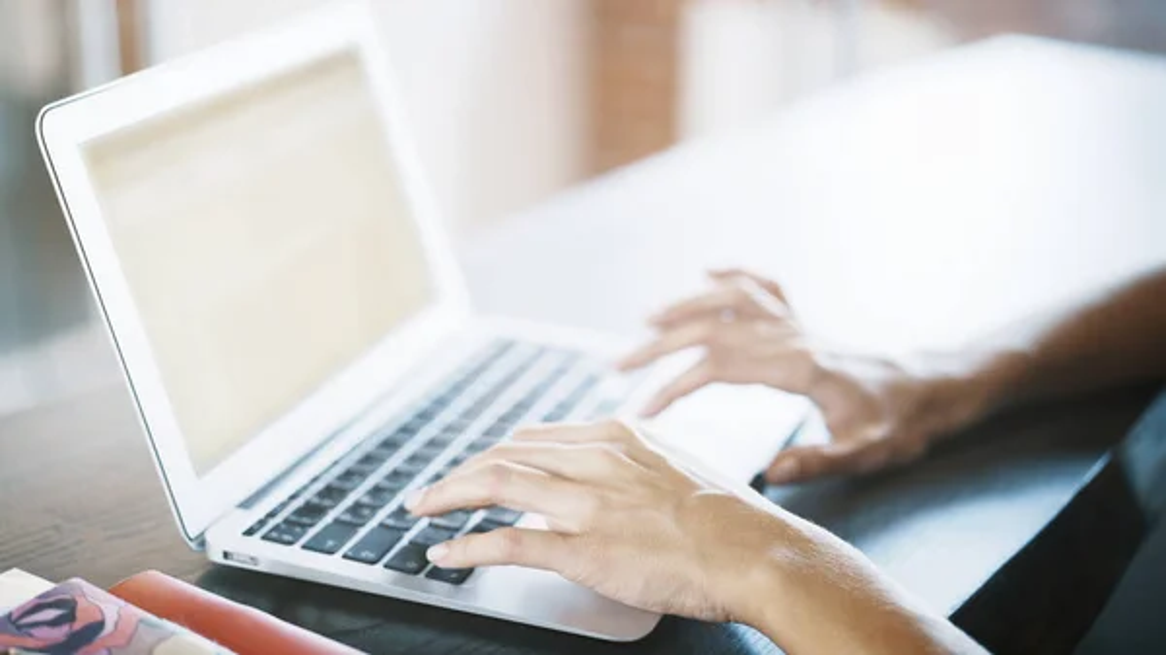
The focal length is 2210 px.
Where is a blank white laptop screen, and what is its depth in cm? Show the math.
Location: (259, 245)
Endpoints: (208, 471), (298, 70)
Size in pixels = √((298 − 208)² + (471 − 70)²) = 411 px
True size ≈ 18.9 cm
Depth = focal length × true size / size in pixels = 2210 × 18.9 / 411 = 101.6 cm
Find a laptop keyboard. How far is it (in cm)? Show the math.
Location: (430, 453)
Endpoints: (290, 547), (582, 356)
Size in pixels = √((582 − 290)² + (547 − 356)²) = 349 px
True size ≈ 16.1 cm
Depth = focal length × true size / size in pixels = 2210 × 16.1 / 349 = 102.0 cm
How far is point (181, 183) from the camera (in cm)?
97.9
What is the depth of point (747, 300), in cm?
113.5
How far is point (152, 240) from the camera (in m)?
0.96
